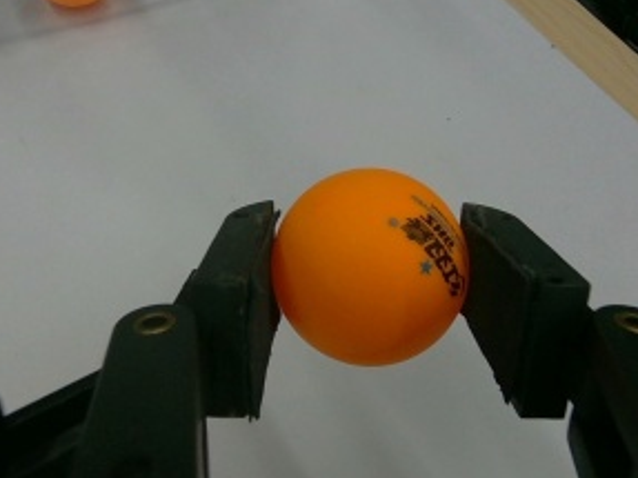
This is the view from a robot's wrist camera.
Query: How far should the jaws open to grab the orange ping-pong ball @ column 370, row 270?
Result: approximately 36 mm
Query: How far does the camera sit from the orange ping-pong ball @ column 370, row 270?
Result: approximately 81 mm
